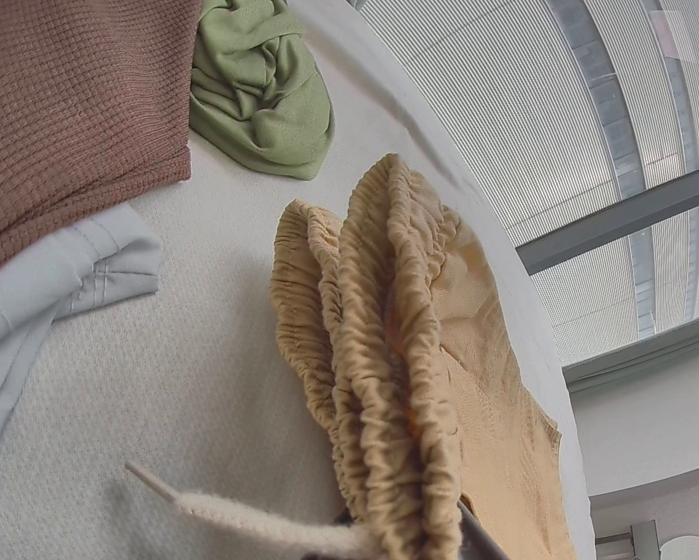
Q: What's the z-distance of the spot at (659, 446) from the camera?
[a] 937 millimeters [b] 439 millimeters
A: a
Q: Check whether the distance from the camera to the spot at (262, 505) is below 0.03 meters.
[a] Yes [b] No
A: b
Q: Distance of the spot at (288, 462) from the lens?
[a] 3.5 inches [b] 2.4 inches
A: a
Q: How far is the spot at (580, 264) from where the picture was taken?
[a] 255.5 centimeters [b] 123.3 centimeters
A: b
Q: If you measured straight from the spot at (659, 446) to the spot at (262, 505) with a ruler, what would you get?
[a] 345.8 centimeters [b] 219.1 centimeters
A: b
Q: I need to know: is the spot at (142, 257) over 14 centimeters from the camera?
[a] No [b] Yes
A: a
